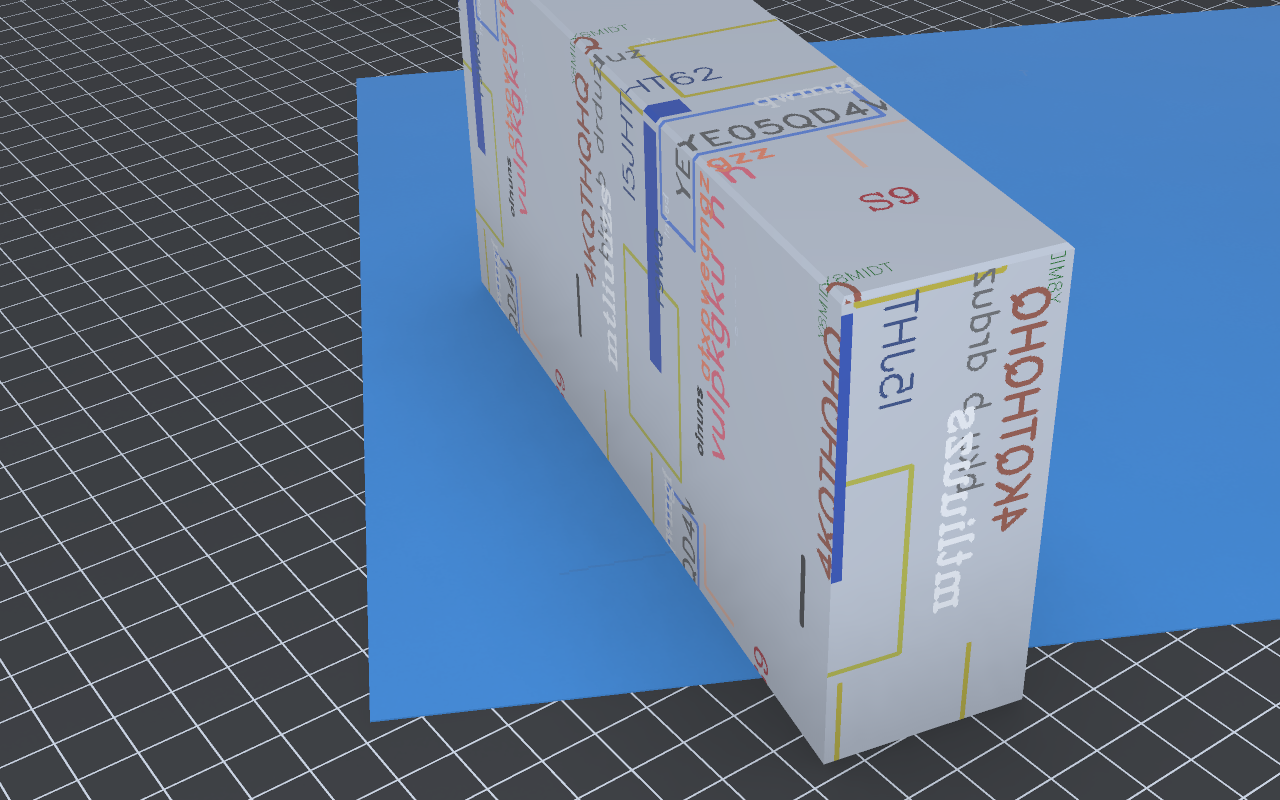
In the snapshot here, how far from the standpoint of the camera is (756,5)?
1.084 ft

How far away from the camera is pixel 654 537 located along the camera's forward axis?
340mm

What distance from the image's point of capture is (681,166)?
0.286 metres

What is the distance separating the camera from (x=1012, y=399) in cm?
26.5

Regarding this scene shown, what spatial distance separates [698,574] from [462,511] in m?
0.051

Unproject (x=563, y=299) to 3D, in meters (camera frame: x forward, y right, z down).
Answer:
(0.363, -0.015, -0.020)

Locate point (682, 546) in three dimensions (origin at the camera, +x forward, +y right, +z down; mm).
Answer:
(330, 8, 26)

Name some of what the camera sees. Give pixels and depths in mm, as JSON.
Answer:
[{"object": "box", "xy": [781, 341], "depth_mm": 266}]

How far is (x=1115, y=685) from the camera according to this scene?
0.999 feet

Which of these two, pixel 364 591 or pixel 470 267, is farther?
pixel 470 267

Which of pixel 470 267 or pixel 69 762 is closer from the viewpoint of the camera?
pixel 69 762

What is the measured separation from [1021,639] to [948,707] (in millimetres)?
16

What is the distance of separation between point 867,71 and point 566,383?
182 mm

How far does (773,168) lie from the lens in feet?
0.905

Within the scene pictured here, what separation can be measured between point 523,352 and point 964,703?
13.9cm

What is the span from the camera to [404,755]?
29.5 centimetres

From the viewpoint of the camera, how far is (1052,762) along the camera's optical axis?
29.0 centimetres
